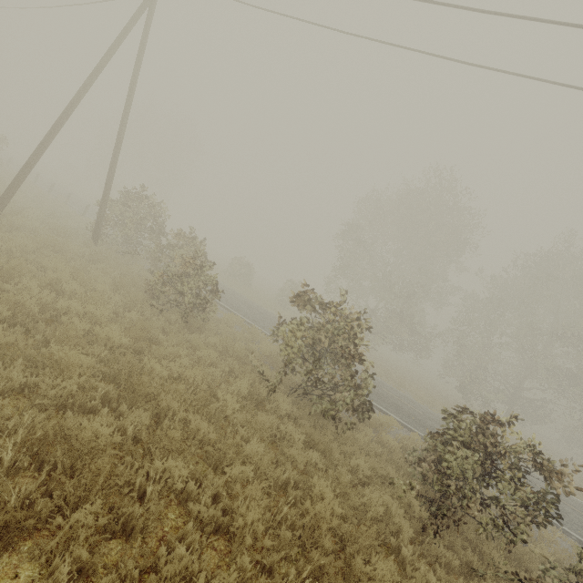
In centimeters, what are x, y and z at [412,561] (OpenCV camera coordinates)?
(198, 442, 477)

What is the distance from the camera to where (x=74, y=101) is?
35.5ft

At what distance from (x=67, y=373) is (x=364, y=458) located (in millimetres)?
6380

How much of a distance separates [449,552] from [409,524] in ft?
3.18

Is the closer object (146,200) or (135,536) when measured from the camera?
(135,536)

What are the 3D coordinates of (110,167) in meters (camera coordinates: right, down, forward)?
(-7.90, -5.44, 12.74)

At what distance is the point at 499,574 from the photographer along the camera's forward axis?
17.4 feet

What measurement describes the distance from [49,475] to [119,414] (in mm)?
1284

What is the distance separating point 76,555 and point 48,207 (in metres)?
19.2

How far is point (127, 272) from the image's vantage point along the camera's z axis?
11891 millimetres

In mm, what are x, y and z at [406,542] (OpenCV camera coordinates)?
(1987, 4328, 5027)

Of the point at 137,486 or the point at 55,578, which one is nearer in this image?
the point at 55,578

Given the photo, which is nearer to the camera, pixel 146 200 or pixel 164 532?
pixel 164 532

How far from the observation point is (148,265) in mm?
16688

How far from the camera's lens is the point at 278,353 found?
1140cm

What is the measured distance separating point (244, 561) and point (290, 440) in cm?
288

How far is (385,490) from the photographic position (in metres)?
6.19

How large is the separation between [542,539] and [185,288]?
42.6 feet

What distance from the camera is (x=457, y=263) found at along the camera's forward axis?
28766 mm

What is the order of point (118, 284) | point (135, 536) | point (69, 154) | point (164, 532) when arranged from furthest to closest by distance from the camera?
1. point (69, 154)
2. point (118, 284)
3. point (164, 532)
4. point (135, 536)

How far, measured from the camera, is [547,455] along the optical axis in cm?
2364

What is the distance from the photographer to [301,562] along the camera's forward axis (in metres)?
3.73

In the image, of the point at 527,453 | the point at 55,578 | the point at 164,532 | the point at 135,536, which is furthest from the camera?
the point at 527,453
